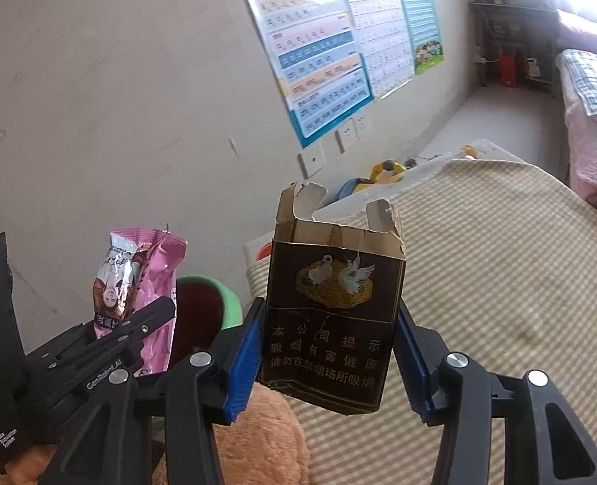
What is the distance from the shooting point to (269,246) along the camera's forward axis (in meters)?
0.468

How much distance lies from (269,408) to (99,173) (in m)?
0.530

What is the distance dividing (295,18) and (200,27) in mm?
288

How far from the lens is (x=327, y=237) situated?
0.331 ft

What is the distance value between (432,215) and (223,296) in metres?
0.321

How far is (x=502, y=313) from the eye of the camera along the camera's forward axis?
254mm

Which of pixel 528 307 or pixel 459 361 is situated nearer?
pixel 459 361

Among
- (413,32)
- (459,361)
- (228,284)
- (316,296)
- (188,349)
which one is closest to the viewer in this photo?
(459,361)

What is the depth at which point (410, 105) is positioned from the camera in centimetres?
113.0

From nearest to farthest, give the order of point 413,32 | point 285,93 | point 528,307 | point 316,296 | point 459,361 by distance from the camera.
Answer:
point 459,361 → point 316,296 → point 528,307 → point 285,93 → point 413,32

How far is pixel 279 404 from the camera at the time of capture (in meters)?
0.247

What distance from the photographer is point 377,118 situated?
1004 millimetres

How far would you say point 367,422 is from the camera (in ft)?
0.772

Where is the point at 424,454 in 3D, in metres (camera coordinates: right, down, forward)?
(0.109, 0.197, 0.191)

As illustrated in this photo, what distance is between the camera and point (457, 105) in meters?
1.502

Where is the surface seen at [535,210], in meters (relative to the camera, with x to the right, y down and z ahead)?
(0.352, -0.045, 0.319)

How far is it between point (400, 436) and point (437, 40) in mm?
1699

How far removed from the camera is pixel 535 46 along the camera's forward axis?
126.1 centimetres

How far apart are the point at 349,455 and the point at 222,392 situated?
231 millimetres

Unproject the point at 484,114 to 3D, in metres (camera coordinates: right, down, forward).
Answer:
(1.165, -0.821, 1.412)

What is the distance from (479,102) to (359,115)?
51.79 inches

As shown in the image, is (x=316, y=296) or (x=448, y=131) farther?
(x=448, y=131)

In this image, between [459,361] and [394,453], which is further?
[394,453]
